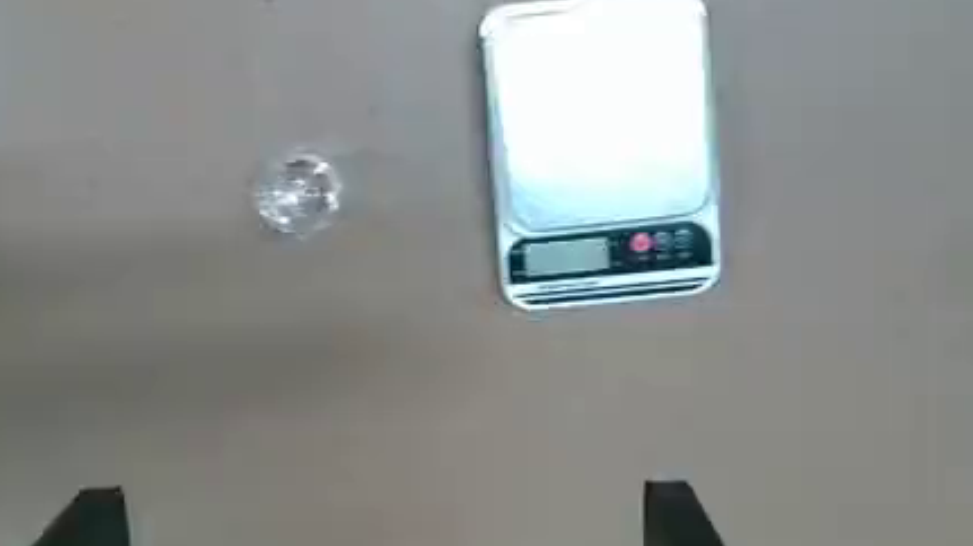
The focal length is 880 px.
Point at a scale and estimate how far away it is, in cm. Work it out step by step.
Location: (599, 82)
Opposite edges: (490, 157), (713, 140)
Span in pixels = √((713 - 490)² + (157 - 140)²) = 224 px
Actual span ≈ 14.5 cm
Depth = focal length · actual span / span in pixels = 880 · 14.5 / 224 = 57.0 cm
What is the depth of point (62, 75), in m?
0.582
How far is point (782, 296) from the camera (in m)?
0.609
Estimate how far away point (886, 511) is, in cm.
62.6
